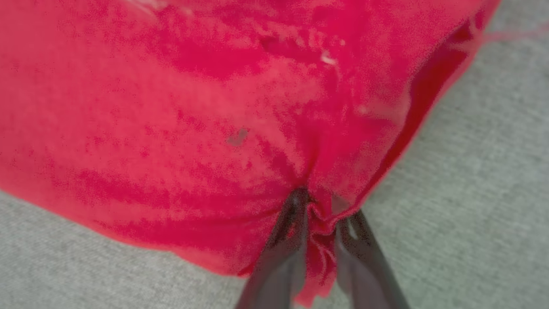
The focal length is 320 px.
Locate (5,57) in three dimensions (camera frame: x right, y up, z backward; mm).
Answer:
(-75, 27, -99)

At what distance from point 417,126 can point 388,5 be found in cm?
3.0

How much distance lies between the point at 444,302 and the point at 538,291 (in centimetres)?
2.9

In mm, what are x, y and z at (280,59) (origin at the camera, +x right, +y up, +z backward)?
(2, 24, -85)

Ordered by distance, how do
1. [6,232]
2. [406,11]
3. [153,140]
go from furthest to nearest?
1. [6,232]
2. [153,140]
3. [406,11]

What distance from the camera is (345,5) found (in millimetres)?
78

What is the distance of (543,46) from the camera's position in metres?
0.072

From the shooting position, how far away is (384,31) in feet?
0.247

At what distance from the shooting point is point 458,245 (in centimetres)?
8.7

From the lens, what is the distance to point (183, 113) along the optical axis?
94 mm

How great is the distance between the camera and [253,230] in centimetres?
9.9

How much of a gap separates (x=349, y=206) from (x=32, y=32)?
0.325 ft

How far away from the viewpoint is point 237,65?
0.087 metres

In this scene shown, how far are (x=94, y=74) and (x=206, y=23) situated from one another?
0.116 ft

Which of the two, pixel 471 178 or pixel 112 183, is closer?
pixel 471 178

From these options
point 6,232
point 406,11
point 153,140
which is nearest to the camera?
point 406,11

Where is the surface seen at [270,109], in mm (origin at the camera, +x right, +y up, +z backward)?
(-1, 12, -88)

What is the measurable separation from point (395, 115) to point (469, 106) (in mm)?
20

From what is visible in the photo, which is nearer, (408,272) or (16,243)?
(408,272)

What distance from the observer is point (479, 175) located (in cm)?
8.1

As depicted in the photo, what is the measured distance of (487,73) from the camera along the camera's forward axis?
76mm
